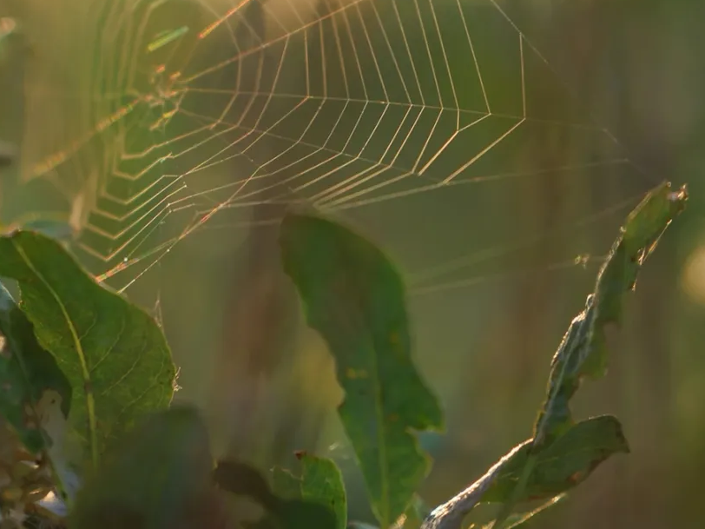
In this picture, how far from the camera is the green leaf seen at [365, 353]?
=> 356 millimeters
